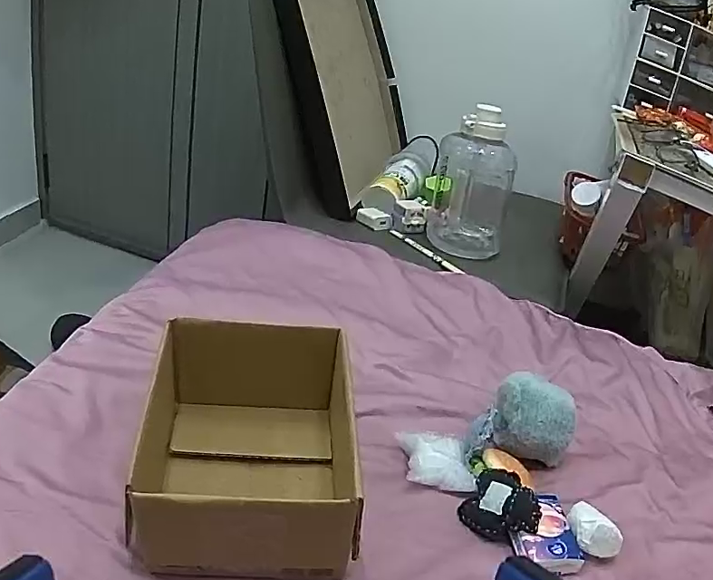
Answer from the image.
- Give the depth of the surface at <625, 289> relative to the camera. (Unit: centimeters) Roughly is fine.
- Maybe 128 cm.
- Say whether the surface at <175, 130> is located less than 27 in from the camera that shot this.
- Nope.
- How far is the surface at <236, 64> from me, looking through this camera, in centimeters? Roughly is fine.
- 140 cm, roughly.
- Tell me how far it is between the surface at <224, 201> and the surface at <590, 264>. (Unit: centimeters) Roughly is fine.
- approx 90 cm
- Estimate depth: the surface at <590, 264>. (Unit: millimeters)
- It's about 972 mm away.
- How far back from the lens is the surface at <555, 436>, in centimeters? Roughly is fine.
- Somewhere near 57 cm.
